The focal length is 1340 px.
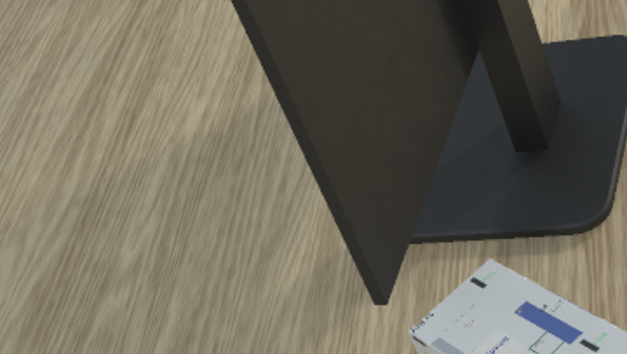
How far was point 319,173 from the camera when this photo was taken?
27.78 inches

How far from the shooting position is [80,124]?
4.122 feet

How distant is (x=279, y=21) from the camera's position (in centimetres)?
66.9

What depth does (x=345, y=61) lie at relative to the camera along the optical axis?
734 millimetres
